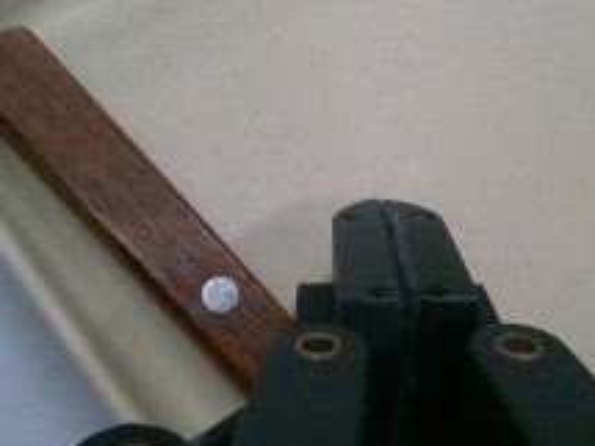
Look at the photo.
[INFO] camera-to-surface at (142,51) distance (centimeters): 12.7
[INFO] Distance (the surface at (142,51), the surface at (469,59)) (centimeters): 7.3
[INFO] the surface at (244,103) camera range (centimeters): 12.6
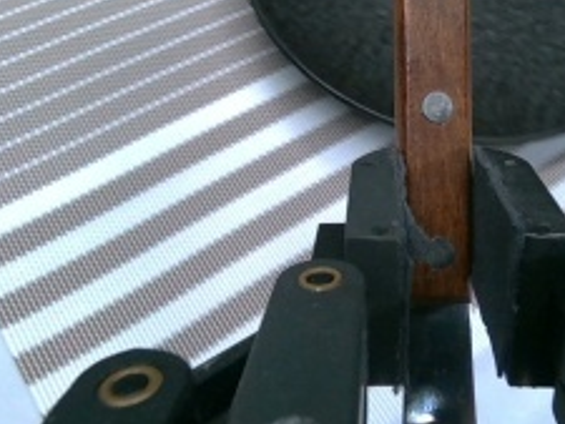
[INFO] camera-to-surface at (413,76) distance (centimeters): 8.9
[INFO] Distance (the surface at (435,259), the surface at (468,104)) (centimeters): 2.7
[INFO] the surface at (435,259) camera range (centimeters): 9.2
